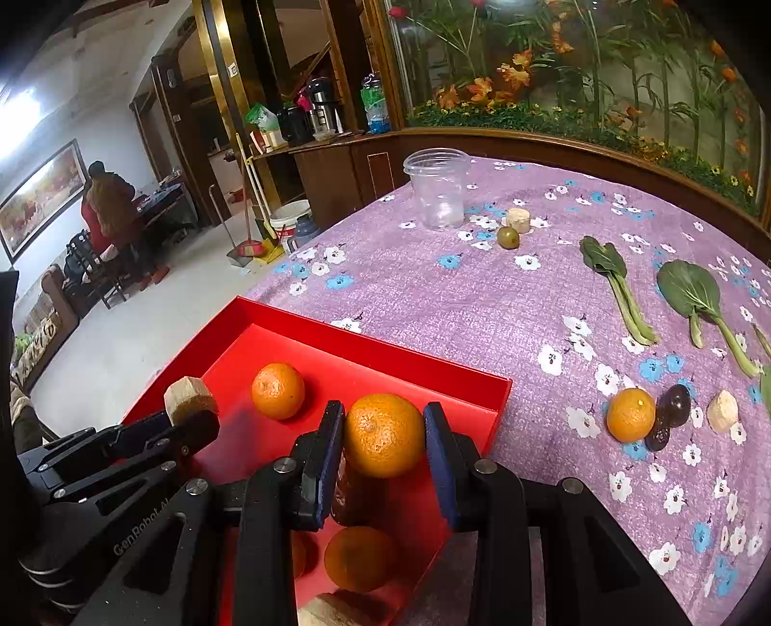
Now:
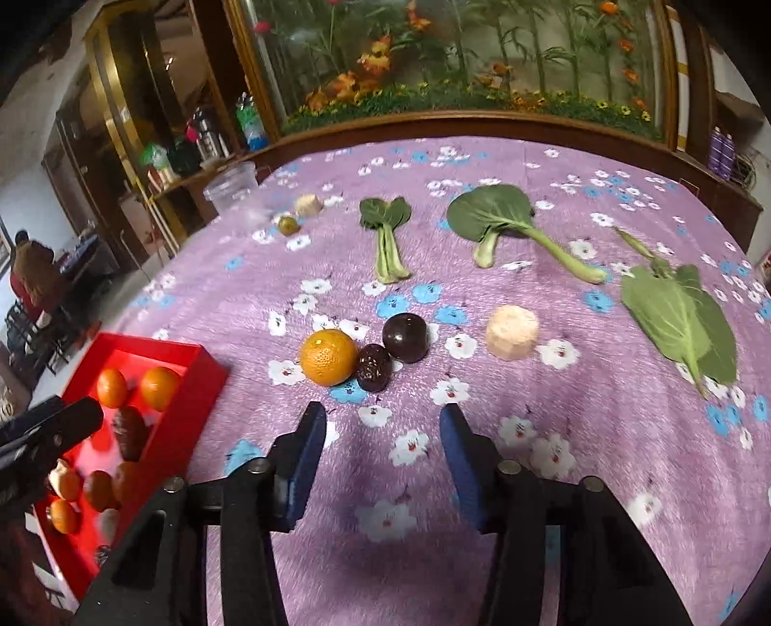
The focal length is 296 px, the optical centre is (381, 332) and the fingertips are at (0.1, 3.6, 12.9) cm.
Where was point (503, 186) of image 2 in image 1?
[692, 264]
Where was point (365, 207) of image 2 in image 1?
[593, 247]
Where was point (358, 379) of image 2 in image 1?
[648, 439]
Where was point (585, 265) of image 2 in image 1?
[748, 361]
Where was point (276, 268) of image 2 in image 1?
[520, 289]
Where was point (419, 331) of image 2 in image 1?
[687, 402]
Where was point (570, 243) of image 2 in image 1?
[735, 336]
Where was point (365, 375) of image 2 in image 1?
[659, 438]
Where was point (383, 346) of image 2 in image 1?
[665, 411]
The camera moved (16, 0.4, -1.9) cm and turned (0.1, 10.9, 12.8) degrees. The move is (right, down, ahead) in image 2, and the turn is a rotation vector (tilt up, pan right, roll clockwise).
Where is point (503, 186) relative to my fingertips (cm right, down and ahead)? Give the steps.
Match in image 1: (692, 264)
Lens distortion: too large to triangulate
Depth ~ 24.7 cm
Right of the camera ~ 12.0 cm
Down from the camera ~ -14.4 cm
From the fingertips = (right, down, depth) - fingertips = (12.0, -14.4, 24.7) - (0.1, 3.6, 12.9) = (11.9, -18.0, 11.8) cm
Between the fingers? no
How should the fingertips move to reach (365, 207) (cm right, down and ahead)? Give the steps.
Match in image 1: (593, 247)
Lens distortion: too large to triangulate
Depth ~ 29.5 cm
Right of the camera ~ -1.7 cm
Down from the camera ~ -13.3 cm
From the fingertips = (right, down, depth) - fingertips = (-1.7, -13.3, 29.5) - (0.1, 3.6, 12.9) = (-1.8, -16.9, 16.6) cm
Between the fingers? no
